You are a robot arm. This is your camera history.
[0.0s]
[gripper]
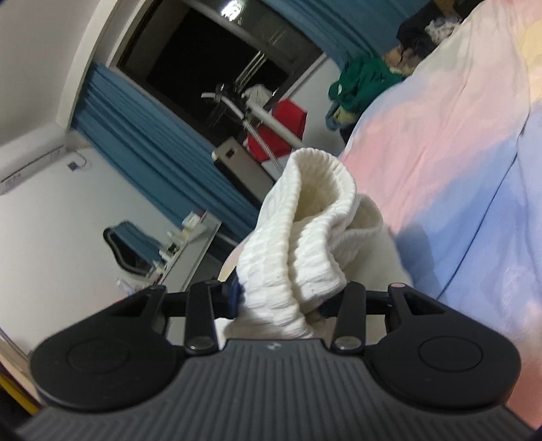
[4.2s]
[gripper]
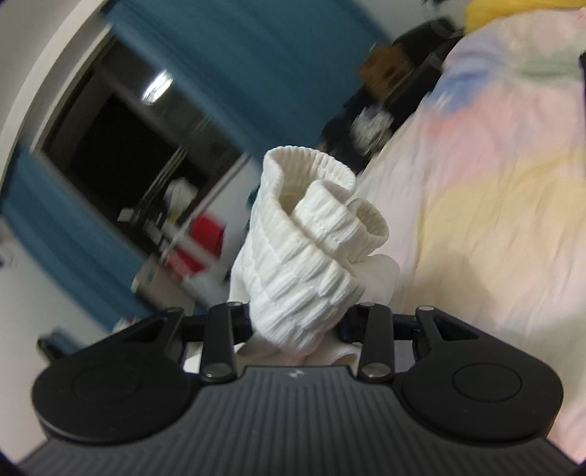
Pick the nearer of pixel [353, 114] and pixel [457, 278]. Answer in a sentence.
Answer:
Between pixel [353, 114] and pixel [457, 278], the one that comes first in depth is pixel [457, 278].
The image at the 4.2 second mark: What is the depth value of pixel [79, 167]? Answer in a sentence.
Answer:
As far as I can tell, pixel [79, 167] is 1.80 meters from the camera.
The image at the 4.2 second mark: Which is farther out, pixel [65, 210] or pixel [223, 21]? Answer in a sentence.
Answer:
Depth comparison of pixel [65, 210] and pixel [223, 21]: the farther is pixel [65, 210].
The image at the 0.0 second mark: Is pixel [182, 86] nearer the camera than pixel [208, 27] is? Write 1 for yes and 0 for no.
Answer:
0
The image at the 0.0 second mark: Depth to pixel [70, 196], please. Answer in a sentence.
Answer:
From where the picture was taken, pixel [70, 196] is about 1.82 meters away.
